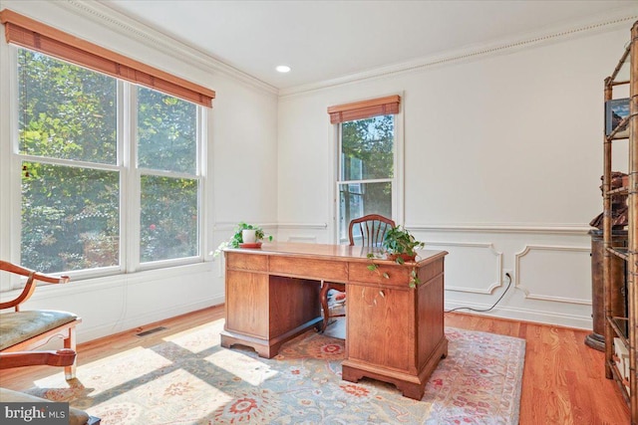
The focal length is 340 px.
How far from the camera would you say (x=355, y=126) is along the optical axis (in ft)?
14.0

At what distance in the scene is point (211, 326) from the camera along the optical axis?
3.09 m

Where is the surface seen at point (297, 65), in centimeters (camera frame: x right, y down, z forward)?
(-24, -168, 388)

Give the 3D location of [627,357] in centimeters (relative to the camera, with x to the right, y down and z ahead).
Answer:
(157, 74, 173)

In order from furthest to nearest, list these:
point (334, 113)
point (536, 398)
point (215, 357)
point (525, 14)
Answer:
point (334, 113), point (525, 14), point (215, 357), point (536, 398)

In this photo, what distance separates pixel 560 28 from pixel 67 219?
14.7 feet

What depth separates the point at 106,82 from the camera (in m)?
2.90

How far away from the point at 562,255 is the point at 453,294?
1.05 m

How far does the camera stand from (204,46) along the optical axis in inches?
135

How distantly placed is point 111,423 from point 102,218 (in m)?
1.76

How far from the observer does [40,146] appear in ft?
8.25

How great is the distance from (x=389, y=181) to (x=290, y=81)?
5.95 feet

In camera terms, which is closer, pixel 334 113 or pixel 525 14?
pixel 525 14

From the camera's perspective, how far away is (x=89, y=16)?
8.96ft

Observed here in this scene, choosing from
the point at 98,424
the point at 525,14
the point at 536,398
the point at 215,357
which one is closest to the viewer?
the point at 98,424

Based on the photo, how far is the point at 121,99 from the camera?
2984 millimetres

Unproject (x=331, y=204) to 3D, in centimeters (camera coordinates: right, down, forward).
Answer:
(16, -10, 436)

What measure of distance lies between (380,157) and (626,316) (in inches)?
103

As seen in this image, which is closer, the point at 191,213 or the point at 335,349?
the point at 335,349

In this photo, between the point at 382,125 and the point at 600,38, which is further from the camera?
the point at 382,125

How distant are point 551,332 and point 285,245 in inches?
94.4

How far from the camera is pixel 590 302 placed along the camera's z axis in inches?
116
